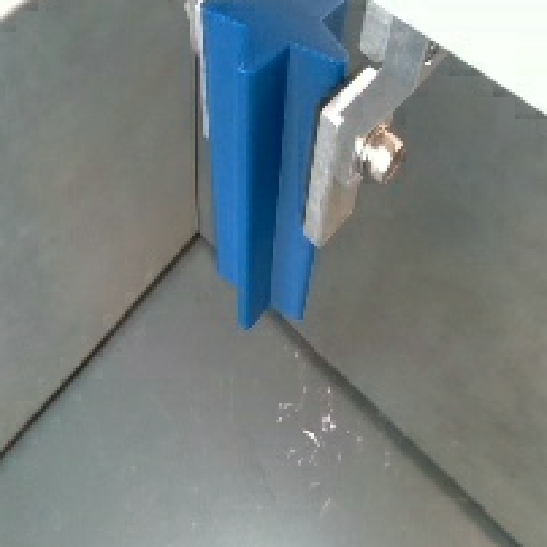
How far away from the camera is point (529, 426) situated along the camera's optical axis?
0.26 m

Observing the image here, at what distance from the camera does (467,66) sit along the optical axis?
0.27m

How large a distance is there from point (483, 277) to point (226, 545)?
212 millimetres

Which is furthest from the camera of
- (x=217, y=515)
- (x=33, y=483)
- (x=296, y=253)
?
(x=33, y=483)

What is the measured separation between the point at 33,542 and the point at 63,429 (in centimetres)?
6.4

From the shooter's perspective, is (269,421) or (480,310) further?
(269,421)

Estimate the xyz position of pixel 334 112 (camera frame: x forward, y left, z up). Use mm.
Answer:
(102, -15, 29)

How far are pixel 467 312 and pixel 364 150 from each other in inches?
7.77

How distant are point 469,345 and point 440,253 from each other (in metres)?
0.05

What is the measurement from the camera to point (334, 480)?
0.983ft

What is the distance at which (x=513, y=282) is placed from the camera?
0.850 feet

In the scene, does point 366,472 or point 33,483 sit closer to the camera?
point 366,472

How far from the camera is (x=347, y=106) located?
0.10 m

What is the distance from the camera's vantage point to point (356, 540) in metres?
0.28

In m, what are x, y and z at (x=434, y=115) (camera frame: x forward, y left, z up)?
(0.281, -0.105, 0.078)

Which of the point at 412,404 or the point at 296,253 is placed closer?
the point at 296,253

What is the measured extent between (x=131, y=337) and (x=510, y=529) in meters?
0.30

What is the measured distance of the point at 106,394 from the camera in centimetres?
34.8

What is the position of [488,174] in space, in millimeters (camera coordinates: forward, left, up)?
(264, -131, 45)

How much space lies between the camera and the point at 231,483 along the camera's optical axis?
306 millimetres

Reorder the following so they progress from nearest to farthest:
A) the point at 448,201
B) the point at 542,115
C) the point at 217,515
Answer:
the point at 542,115, the point at 448,201, the point at 217,515

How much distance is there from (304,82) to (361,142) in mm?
23

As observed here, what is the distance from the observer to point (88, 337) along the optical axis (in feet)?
1.18
